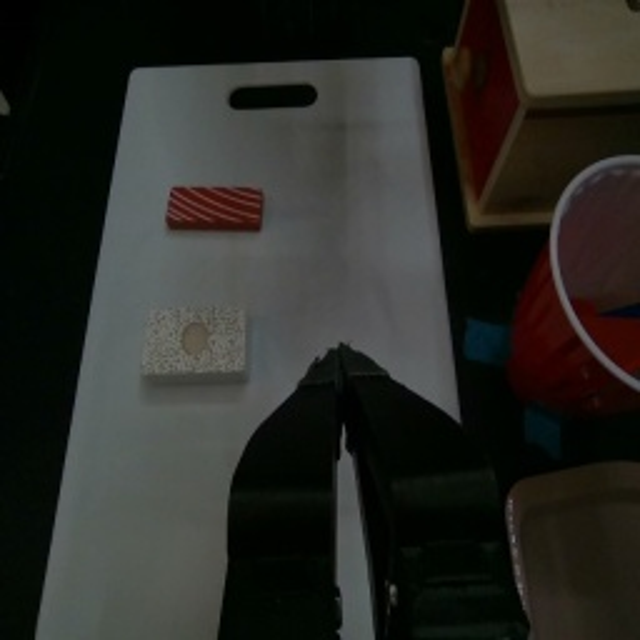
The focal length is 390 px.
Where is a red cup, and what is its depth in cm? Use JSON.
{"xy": [591, 253], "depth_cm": 24.4}
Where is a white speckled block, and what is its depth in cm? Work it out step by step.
Location: (183, 343)
Edge pixels: (146, 345), (246, 345)
Apparent size = 246 - 146 = 100 px
True size ~ 6.6 cm
Distance from the camera = focal length * true size / apparent size = 390 * 6.6 / 100 = 25.7 cm
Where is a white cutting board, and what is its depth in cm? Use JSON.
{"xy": [348, 248], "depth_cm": 30.5}
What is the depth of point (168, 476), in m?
0.253
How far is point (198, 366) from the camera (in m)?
0.256
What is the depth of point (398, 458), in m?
0.080
